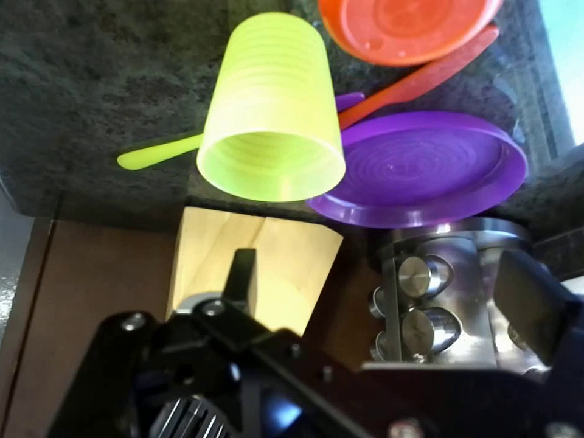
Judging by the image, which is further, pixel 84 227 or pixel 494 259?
pixel 84 227

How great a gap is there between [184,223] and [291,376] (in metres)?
0.398

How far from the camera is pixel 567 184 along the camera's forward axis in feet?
1.384

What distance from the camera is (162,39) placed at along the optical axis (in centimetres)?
26.6

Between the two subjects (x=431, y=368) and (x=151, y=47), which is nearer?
(x=431, y=368)

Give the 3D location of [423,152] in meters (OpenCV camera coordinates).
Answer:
(0.108, -0.054, 0.365)

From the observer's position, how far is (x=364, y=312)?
0.593m

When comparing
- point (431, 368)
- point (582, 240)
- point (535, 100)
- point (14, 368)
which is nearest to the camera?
point (431, 368)

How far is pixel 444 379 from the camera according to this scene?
0.306 feet

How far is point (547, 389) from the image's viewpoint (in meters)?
0.079

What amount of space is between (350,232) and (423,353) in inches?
6.27

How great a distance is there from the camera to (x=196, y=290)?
446 millimetres

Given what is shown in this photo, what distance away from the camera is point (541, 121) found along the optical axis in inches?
13.07

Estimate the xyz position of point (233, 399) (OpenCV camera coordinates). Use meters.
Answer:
(-0.013, 0.042, 0.102)

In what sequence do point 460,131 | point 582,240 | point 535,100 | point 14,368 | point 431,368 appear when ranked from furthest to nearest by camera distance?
1. point 582,240
2. point 14,368
3. point 460,131
4. point 535,100
5. point 431,368

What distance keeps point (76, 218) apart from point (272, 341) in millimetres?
502

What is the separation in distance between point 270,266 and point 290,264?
0.023 metres

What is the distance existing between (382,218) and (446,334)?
132 millimetres

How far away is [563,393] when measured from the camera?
0.258 feet

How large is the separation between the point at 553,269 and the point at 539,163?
0.203 meters

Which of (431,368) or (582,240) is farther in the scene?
(582,240)

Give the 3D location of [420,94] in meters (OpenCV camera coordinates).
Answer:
(0.086, -0.084, 0.301)

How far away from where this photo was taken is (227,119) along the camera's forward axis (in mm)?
208
